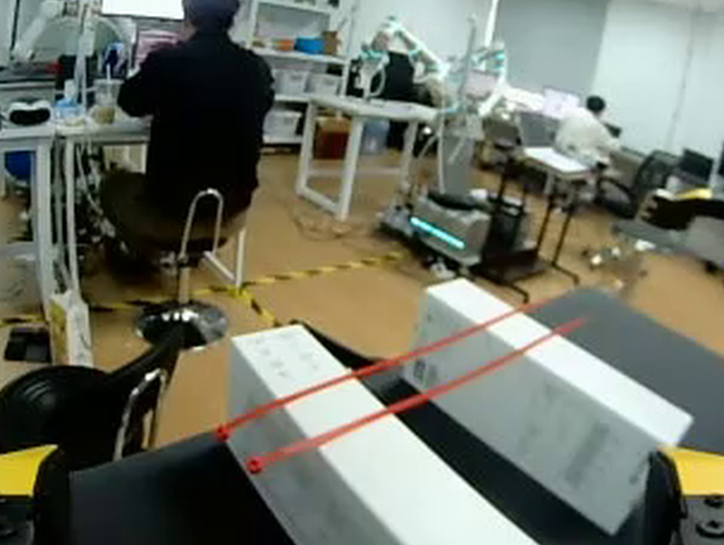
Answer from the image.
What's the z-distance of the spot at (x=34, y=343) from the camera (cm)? About 153.2 centimeters from the camera.
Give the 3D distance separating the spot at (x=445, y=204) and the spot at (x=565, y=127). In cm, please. ~234.7 centimeters
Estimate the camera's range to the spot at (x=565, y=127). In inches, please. About 174.7 inches from the camera.
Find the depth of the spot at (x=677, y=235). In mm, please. Approximately 2095 millimeters.
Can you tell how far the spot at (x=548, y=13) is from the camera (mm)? Looks like 5298 millimeters.
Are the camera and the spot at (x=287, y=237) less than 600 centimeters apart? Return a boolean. True
